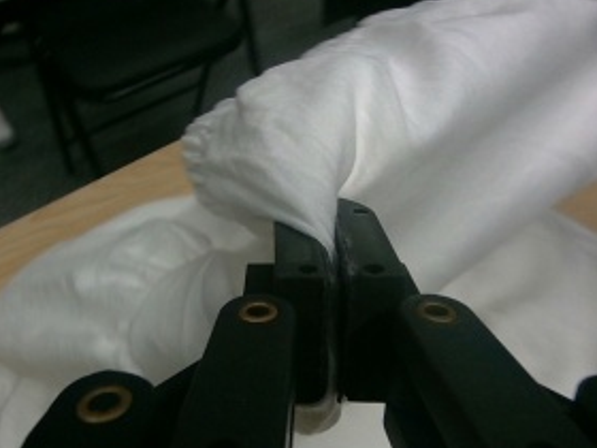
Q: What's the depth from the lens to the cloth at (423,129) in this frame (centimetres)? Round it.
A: 15 centimetres
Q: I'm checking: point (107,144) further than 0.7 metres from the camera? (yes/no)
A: yes
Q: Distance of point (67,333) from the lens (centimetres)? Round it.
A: 26 centimetres
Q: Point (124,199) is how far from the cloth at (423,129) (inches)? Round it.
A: 12 inches
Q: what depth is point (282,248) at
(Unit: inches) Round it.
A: 4 inches
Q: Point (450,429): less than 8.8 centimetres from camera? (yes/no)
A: yes
